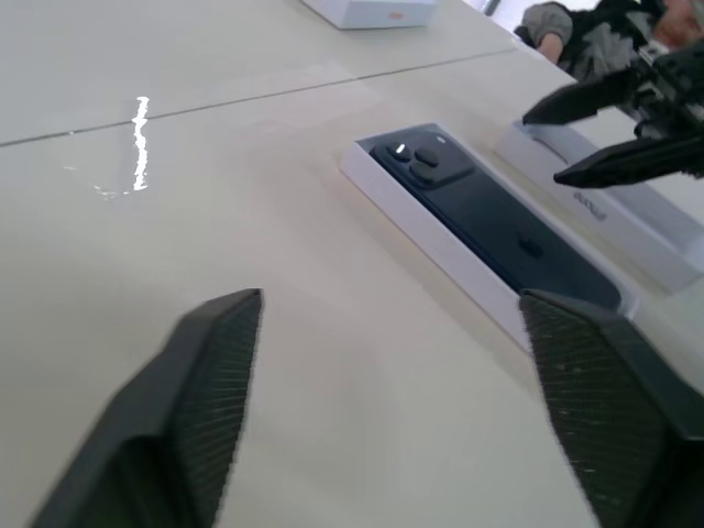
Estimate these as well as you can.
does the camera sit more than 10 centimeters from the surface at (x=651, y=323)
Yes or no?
Yes
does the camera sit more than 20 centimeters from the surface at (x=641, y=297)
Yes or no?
Yes
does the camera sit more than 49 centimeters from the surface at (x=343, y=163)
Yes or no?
No
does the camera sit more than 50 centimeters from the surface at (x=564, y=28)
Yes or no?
Yes
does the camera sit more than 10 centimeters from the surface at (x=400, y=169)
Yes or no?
Yes
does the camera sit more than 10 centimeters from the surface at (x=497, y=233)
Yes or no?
Yes
